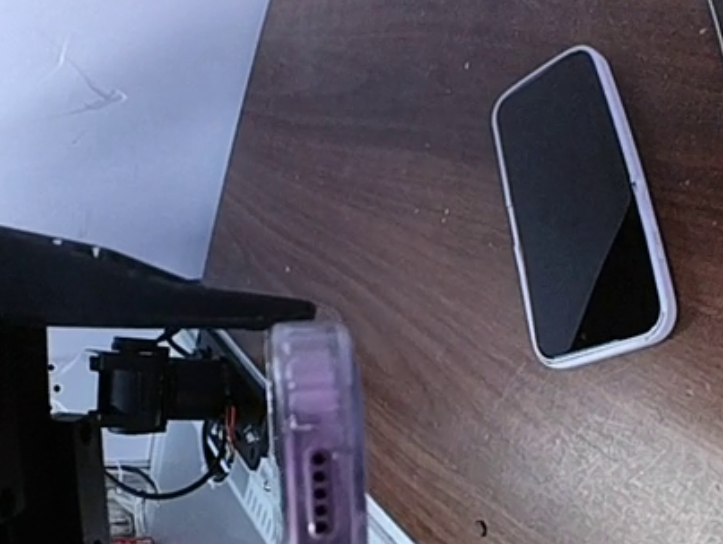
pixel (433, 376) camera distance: 0.36 m
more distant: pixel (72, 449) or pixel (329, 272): pixel (329, 272)
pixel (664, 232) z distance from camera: 0.25 m
